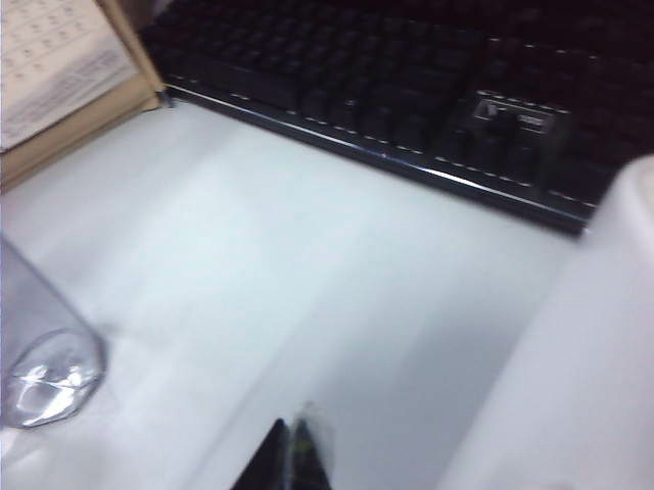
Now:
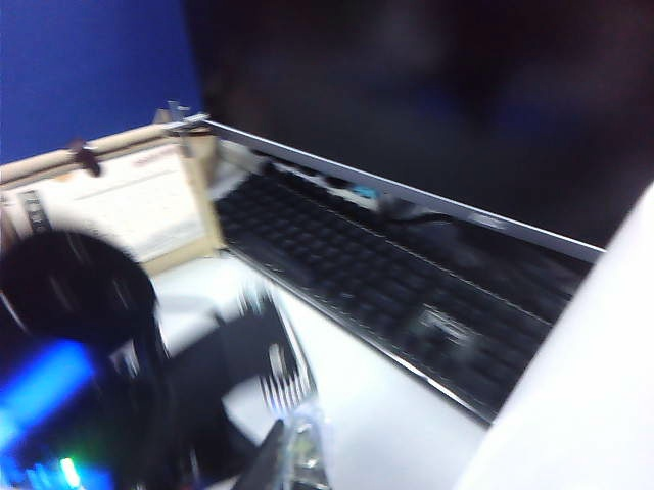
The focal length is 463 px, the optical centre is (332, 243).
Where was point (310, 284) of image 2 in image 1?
[294, 103]
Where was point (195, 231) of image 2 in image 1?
[120, 67]
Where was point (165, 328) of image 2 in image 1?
[104, 206]
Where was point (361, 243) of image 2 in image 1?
[361, 29]
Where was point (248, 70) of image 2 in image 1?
out of view
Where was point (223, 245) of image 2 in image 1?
[166, 85]
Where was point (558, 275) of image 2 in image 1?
out of view
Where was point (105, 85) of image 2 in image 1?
out of view
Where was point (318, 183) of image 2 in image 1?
out of view
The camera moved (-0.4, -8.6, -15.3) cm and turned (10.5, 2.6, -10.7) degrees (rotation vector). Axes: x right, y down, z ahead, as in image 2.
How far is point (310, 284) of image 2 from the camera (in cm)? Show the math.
Match in image 1: (294, 103)
Lens distortion: small
Corrected for the turn = (294, 103) rotated by (-10.5, -2.6, 10.7) degrees = (293, 185)
Shift in y = 185 - 284 = -99 px
Pixels from centre = 185 - 243 = -58 px
Depth = (focal length · move down - pixels from centre · move ahead) / shift = (463 · (-8.6) - (-58) · (-15.3)) / (-99) = (-3981.8 - 887.4) / (-99) = -4869.2 / (-99) = 49.2 cm
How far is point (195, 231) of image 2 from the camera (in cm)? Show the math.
Match in image 1: (120, 67)
Lens distortion: small
Corrected for the turn = (120, 67) rotated by (-10.5, -2.6, 10.7) degrees = (135, 120)
Shift in y = 120 - 231 = -111 px
Pixels from centre = 120 - 243 = -123 px
Depth = (focal length · move down - pixels from centre · move ahead) / shift = (463 · (-8.6) - (-123) · (-15.3)) / (-111) = (-3981.8 - 1881.9) / (-111) = -5863.7 / (-111) = 52.8 cm
